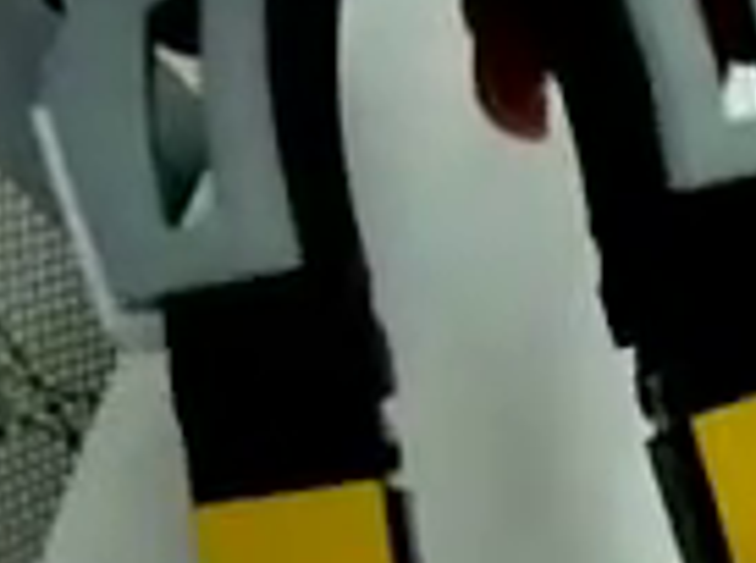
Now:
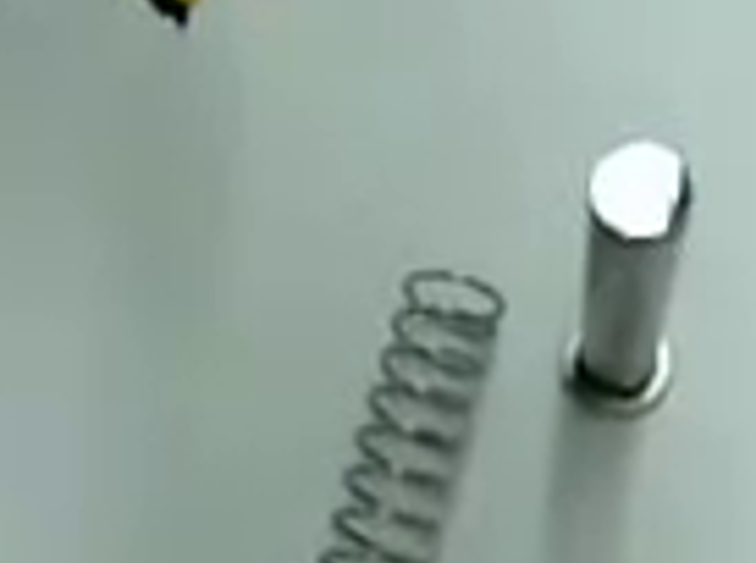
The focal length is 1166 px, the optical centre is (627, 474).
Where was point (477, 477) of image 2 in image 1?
out of view
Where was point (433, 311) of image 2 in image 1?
out of view
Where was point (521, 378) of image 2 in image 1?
out of view
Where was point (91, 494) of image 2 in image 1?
out of view
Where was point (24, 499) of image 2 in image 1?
out of view
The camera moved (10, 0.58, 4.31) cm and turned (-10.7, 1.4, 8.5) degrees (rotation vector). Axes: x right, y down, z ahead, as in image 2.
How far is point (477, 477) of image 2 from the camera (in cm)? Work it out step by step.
Match in image 1: out of view, so can't triangulate
Depth ≈ 17.6 cm
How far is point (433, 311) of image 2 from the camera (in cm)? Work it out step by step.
Match in image 1: out of view, so can't triangulate
Depth ≈ 18.1 cm
